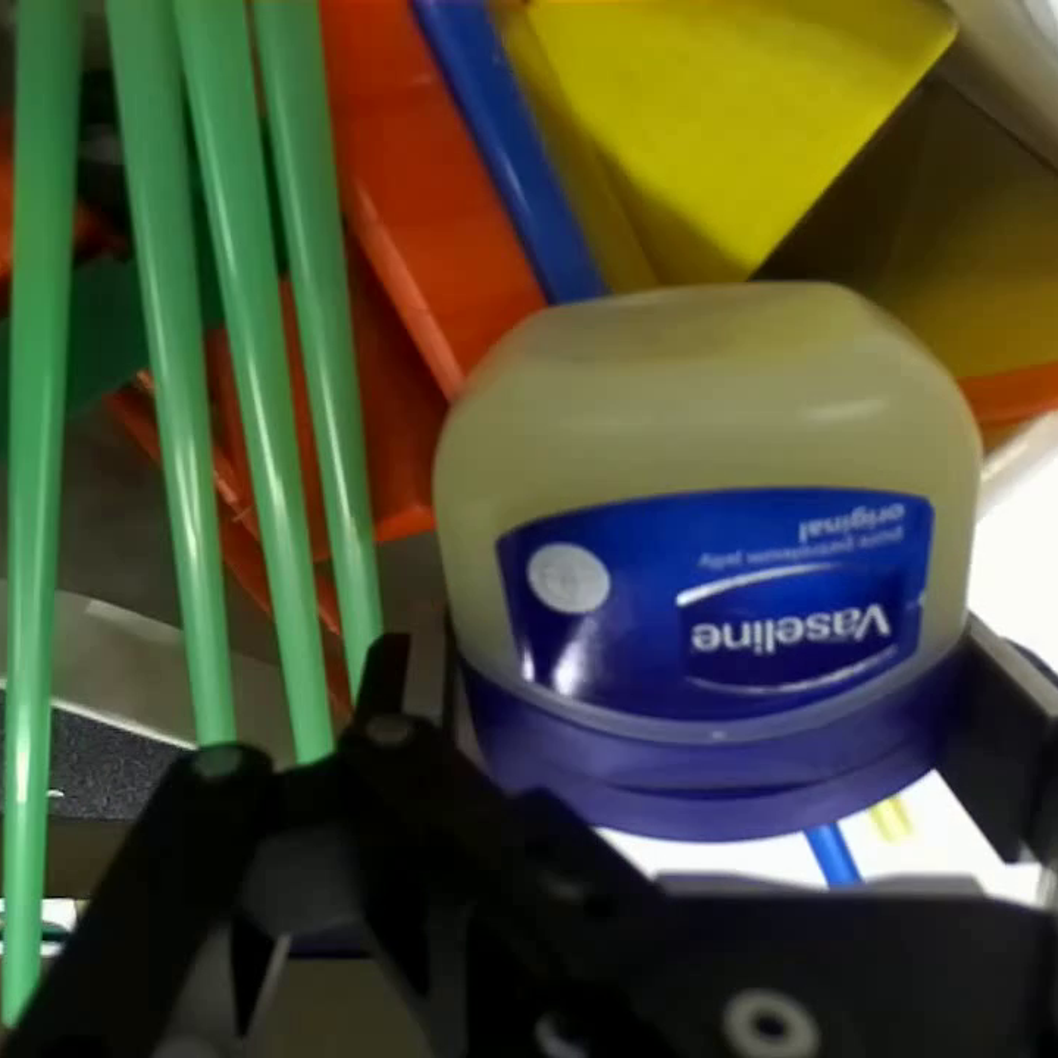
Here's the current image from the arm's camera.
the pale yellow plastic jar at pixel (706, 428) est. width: 6.9 cm
